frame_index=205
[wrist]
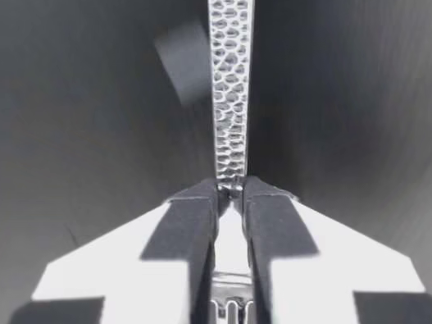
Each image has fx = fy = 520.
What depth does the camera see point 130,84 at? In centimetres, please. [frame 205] 20.3
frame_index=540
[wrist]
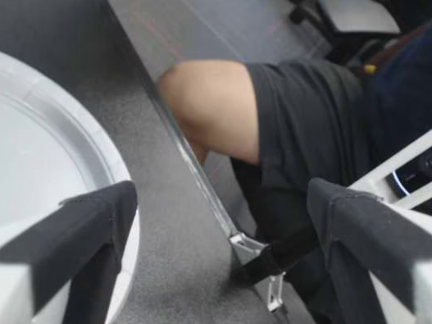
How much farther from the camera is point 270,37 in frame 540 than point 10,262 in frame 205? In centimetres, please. 161.3
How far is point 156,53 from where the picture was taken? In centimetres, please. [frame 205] 19.7
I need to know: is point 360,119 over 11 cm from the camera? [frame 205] yes
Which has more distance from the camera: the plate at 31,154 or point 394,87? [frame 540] point 394,87
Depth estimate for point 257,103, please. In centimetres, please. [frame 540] 73.3
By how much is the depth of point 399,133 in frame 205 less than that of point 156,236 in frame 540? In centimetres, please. 21.8
